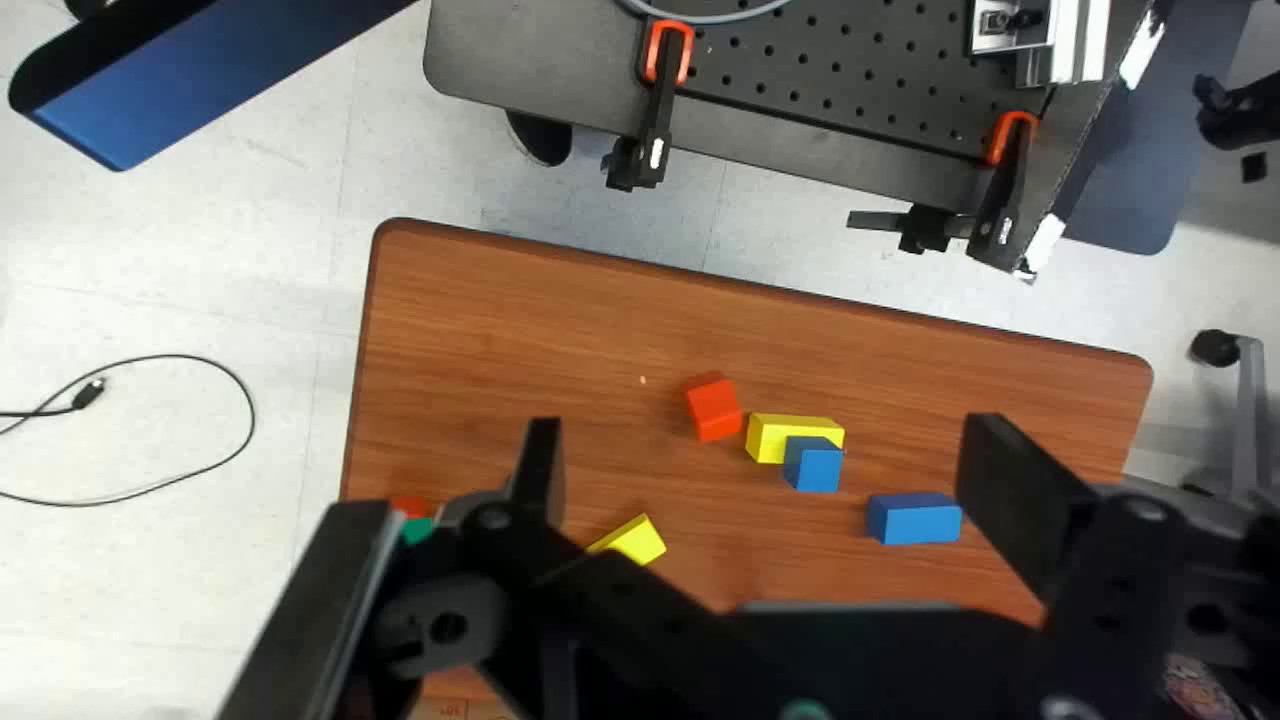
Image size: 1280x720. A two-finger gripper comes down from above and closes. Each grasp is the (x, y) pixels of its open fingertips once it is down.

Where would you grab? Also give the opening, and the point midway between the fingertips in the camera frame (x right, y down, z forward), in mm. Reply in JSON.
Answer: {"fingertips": [[761, 500], [835, 403]], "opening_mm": 87, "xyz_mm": [111, 65, 523]}

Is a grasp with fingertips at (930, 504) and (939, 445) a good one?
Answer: No

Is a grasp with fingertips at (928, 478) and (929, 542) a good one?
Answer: Yes

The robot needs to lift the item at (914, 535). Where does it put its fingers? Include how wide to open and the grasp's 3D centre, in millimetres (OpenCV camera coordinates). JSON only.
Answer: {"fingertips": [[863, 521], [954, 501]], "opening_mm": 76, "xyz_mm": [207, 116, 570]}

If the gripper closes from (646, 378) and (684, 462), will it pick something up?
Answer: No

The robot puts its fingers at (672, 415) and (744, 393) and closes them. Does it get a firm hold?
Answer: Yes

